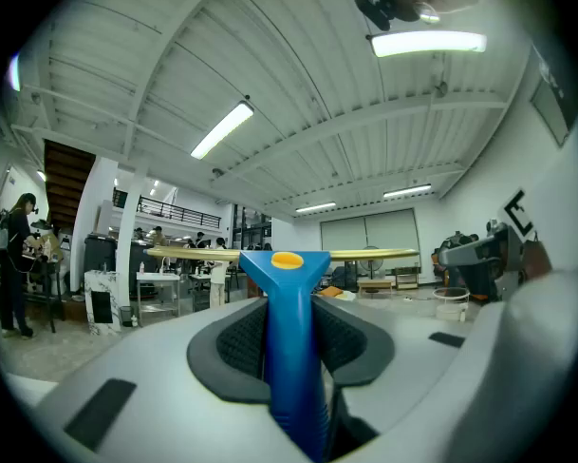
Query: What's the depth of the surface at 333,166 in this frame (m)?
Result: 2.679 m
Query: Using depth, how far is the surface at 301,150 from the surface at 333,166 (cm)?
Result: 81.9 cm
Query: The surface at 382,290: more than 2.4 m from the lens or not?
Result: yes
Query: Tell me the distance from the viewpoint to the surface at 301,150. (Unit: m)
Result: 2.250 m
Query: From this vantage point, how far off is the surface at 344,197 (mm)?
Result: 4188 mm
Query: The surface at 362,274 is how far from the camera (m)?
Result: 4.497 m
